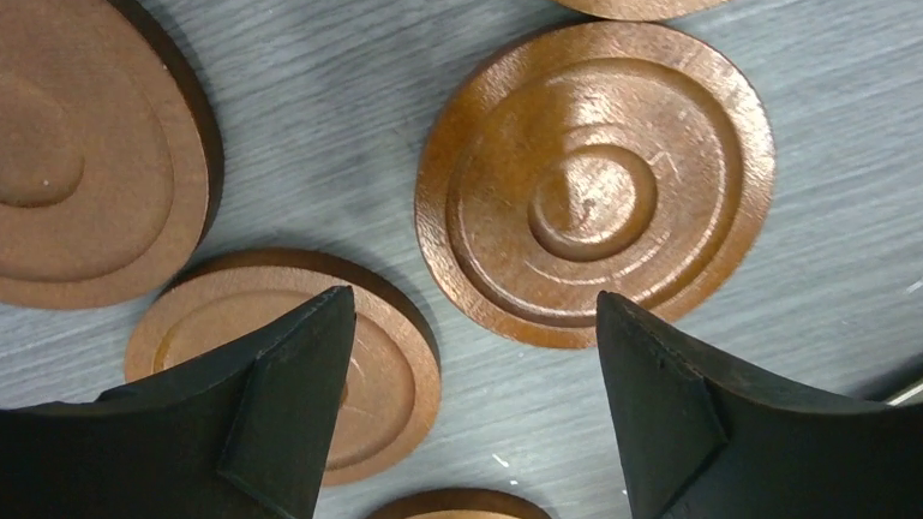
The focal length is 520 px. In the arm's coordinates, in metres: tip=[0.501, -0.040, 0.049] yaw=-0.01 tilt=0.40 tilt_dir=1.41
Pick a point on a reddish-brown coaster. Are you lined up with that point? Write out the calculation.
Reddish-brown coaster: pixel (593, 186)
Going straight down, the gripper lands at: (470, 264)
Gap right in the picture ≈ 0.039 m
Gap up in the picture ≈ 0.024 m
Picture right, in the arm's axes = (cos(yaw), sin(yaw)) = (cos(-0.01), sin(-0.01)) = (1.000, -0.010)
Picture up, in the arm's axes = (-sin(yaw), cos(yaw)) = (0.010, 1.000)
Move = gap right × picture right + gap up × picture up = 0.039 × (1.000, -0.010) + 0.024 × (0.010, 1.000) = (0.039, 0.024) m
New position = tip + move = (0.501, -0.040) + (0.039, 0.024) = (0.540, -0.016) m
Distance to move = √(0.039² + 0.024²) = 0.046 m
Lined up (within 0.02 m)? 0.046 ≥ 0.02, so no
